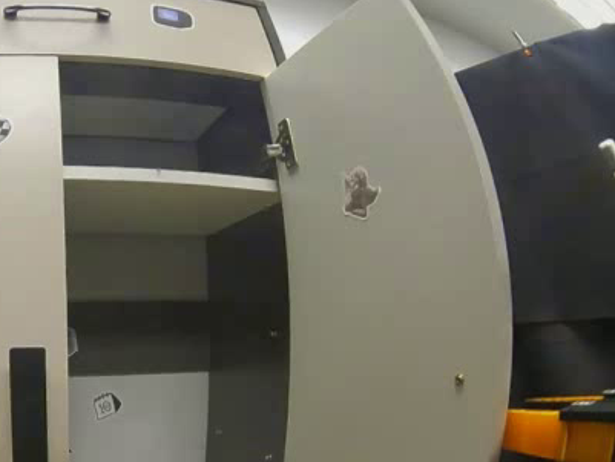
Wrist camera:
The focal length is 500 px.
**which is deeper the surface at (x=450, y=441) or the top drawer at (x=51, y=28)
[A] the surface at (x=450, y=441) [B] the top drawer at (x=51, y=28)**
B

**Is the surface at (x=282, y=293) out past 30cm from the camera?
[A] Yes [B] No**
A

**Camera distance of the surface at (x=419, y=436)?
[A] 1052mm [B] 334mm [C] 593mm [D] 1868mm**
B

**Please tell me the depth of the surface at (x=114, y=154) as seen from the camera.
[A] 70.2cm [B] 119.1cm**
A

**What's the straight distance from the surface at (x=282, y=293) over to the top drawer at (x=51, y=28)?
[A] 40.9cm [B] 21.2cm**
A

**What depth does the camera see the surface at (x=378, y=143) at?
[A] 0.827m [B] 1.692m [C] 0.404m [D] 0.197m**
C

